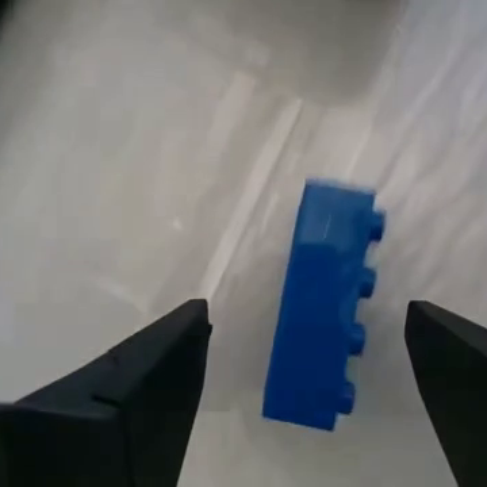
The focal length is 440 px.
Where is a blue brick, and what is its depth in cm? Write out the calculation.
Position in the image: (326, 305)
Edges: (303, 424), (347, 186)
Span in the image = √((347 - 303)² + (424 - 186)²) = 242 px
Actual span ≈ 6.4 cm
Distance = focal length × actual span / span in the image = 440 × 6.4 / 242 = 11.6 cm
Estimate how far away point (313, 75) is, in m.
0.158
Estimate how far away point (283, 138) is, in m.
0.156
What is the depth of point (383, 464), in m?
0.145
